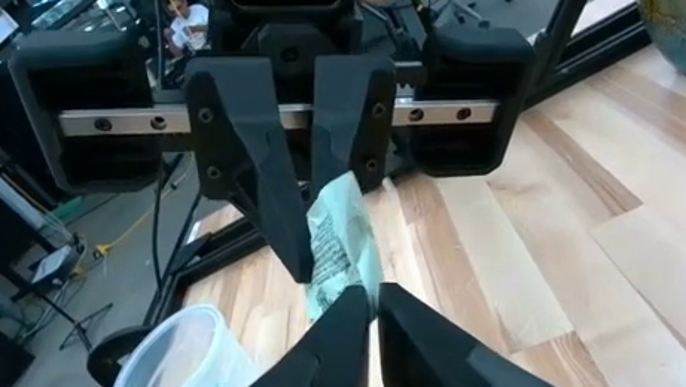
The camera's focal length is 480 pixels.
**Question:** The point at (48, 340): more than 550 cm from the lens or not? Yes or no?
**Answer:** no

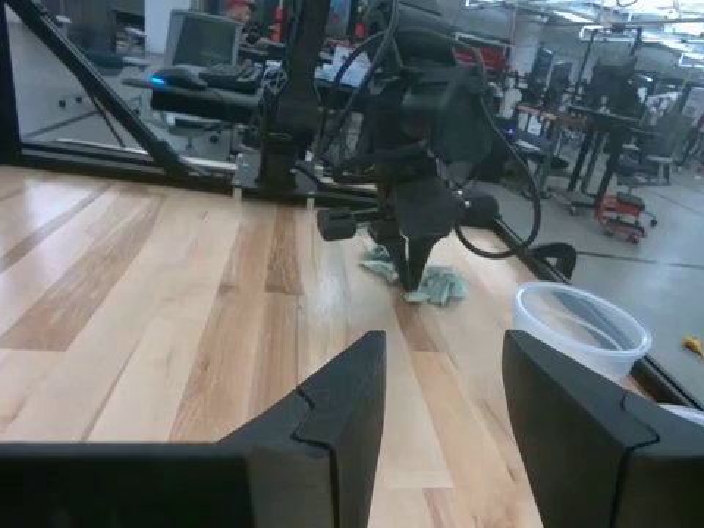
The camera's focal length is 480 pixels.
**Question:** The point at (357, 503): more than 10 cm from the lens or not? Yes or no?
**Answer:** no

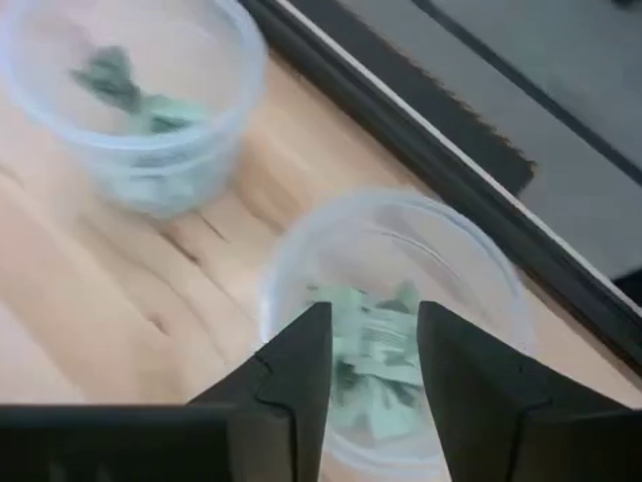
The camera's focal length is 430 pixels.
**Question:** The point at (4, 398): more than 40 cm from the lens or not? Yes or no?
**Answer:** no

